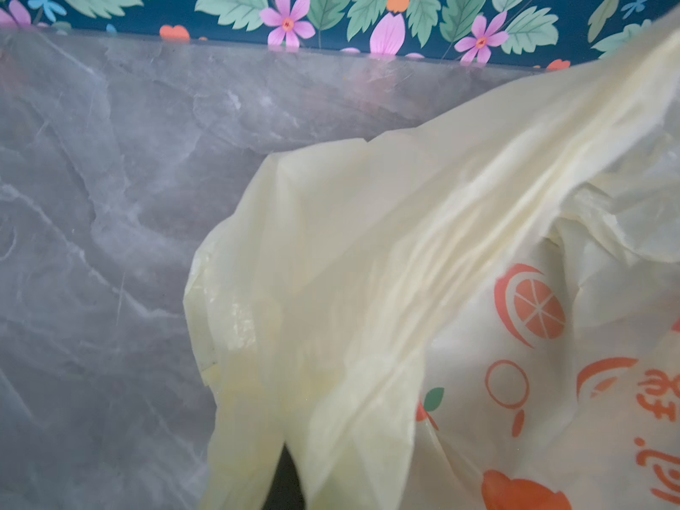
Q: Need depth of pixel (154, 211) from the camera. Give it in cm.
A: approx. 21.6 cm
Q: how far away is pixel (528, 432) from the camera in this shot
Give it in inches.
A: approx. 7.3 in
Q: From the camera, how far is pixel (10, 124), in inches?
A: approx. 8.7 in
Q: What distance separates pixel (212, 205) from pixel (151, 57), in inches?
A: approx. 7.4 in
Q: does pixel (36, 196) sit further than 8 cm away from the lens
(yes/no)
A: yes
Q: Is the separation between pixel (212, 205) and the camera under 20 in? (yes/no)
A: yes
